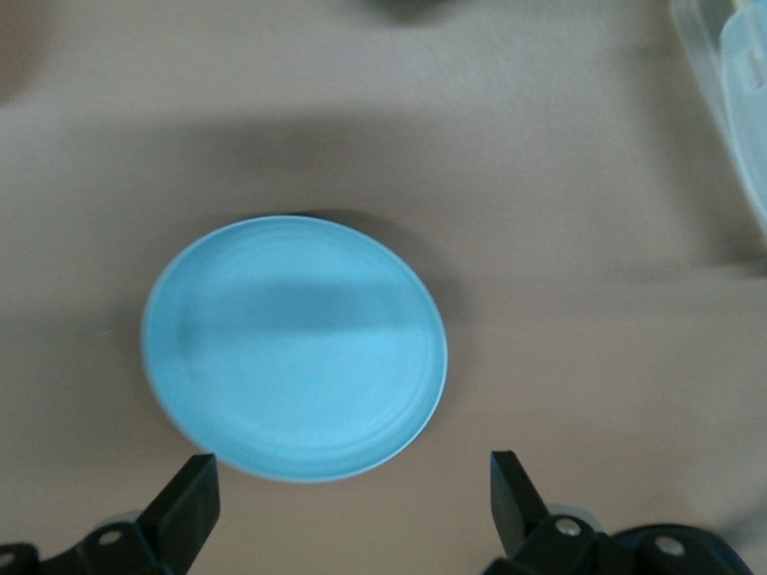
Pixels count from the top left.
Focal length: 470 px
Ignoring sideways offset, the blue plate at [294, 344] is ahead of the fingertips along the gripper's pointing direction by seventeen centimetres.
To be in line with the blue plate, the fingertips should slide five centimetres left.
